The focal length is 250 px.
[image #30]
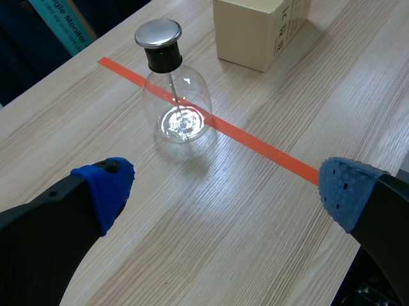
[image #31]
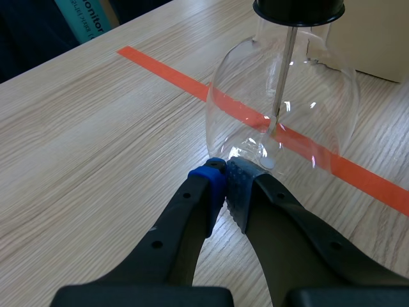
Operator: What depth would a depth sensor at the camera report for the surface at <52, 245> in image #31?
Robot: It's about 0.177 metres away.
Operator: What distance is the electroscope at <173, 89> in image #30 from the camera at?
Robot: 0.304 metres or so.
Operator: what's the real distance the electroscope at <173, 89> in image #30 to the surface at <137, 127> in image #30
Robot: ~0.124 metres
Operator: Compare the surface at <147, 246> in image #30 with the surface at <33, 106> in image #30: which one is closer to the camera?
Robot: The surface at <147, 246> in image #30 is nearer.
